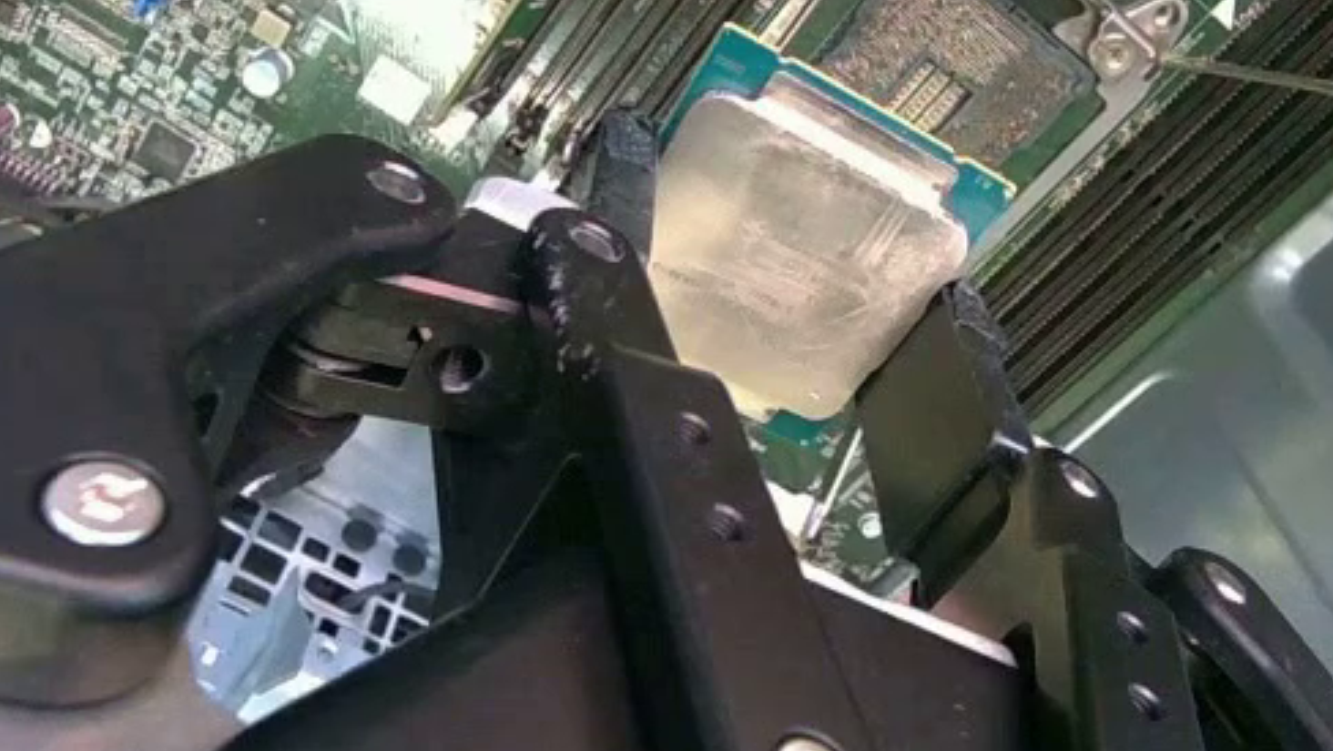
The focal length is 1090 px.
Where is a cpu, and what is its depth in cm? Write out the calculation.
Location: (807, 233)
Edge pixels: (657, 171), (916, 319)
Apparent span = √((916 − 657)² + (319 − 171)²) = 298 px
Actual span ≈ 4.1 cm
Depth = focal length × actual span / apparent span = 1090 × 4.1 / 298 = 15.0 cm
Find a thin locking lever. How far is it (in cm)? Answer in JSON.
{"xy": [1315, 88], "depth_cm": 23.3}
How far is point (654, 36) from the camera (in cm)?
23.1
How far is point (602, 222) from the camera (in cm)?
11.7
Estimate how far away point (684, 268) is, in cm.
14.6
